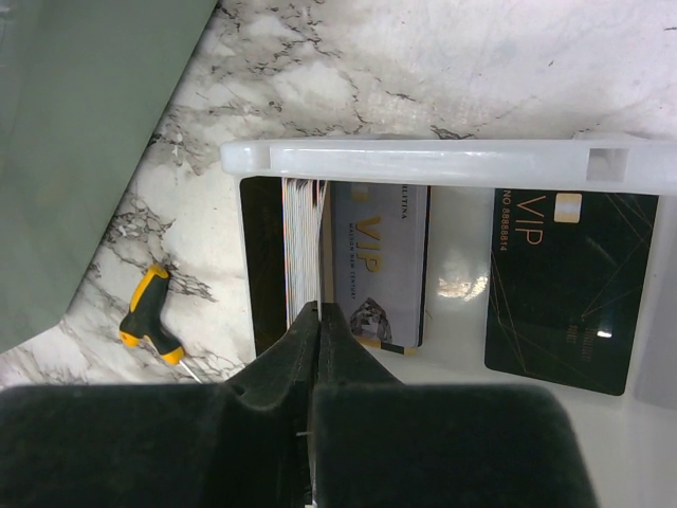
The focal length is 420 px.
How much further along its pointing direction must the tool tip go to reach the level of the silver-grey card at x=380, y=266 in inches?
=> 1.7 inches
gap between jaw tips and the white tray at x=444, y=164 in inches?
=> 2.8 inches
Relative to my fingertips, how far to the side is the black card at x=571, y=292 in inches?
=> right 3.8 inches
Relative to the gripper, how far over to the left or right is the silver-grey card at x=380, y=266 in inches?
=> right 1.0 inches
